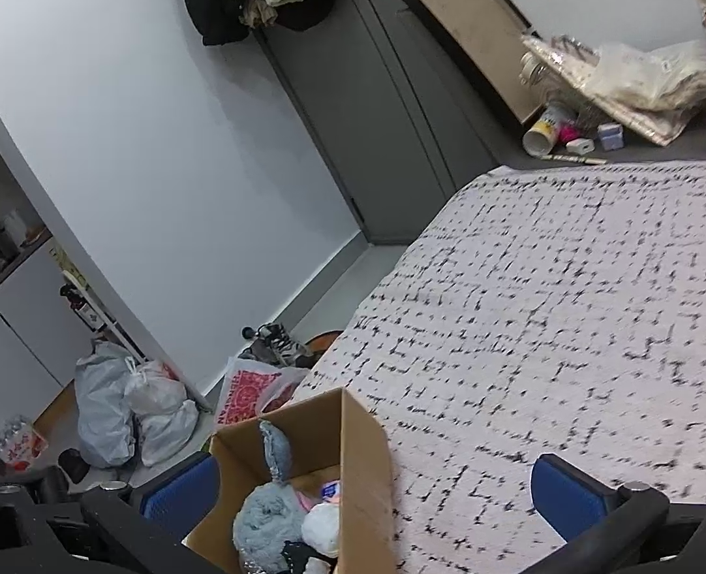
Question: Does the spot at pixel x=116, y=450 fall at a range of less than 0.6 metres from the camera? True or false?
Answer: False.

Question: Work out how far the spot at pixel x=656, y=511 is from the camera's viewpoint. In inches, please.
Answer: Approx. 2.7 inches.

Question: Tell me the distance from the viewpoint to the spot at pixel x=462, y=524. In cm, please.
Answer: Approx. 35.0 centimetres.

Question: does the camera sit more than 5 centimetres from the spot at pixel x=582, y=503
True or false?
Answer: True.

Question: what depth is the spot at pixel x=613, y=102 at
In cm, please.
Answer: Approx. 74.8 centimetres.

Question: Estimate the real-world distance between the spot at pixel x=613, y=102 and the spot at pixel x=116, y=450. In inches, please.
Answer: Approx. 63.6 inches.

